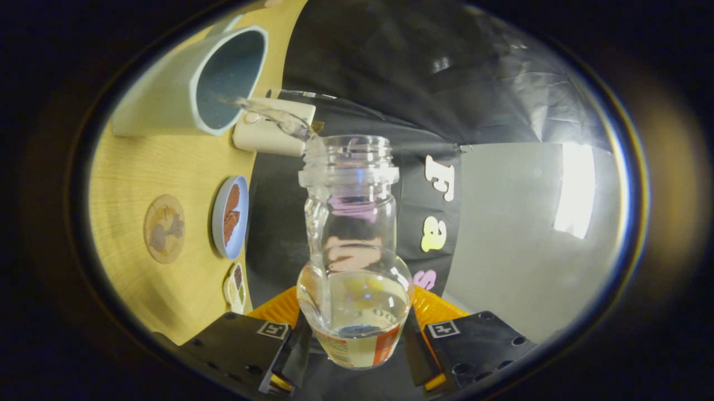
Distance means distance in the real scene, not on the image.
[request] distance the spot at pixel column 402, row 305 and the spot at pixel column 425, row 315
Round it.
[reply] 2 cm.
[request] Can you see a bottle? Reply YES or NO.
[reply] YES.
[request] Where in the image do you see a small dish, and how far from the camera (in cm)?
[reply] column 230, row 217, 30 cm
